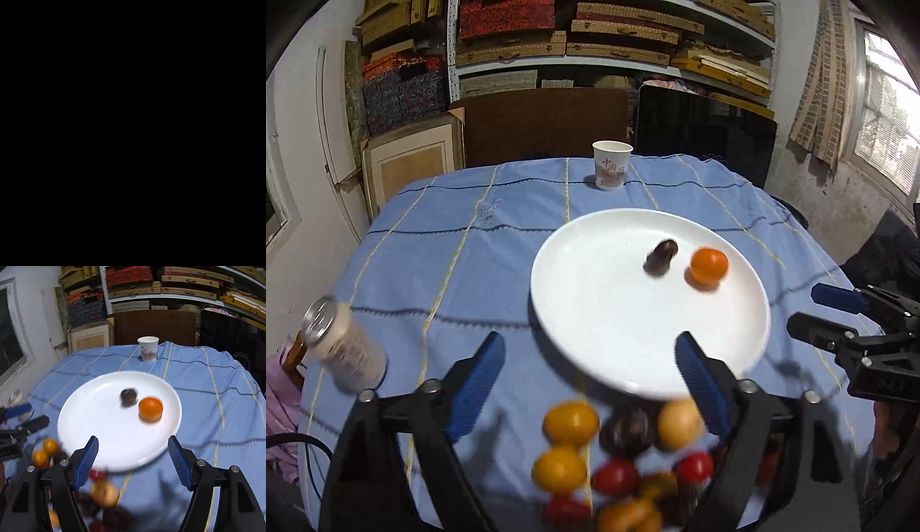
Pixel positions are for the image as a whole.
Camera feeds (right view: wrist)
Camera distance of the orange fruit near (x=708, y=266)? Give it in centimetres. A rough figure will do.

Around 25cm.

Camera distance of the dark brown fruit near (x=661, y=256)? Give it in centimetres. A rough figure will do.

Around 29cm.

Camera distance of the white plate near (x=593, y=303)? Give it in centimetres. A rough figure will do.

Around 25cm.

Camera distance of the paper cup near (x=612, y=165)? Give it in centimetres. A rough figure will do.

Around 41cm.

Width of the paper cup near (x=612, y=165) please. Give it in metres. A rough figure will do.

Around 0.06m.

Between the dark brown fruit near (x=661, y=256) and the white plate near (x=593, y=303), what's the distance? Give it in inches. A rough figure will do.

Around 4in.

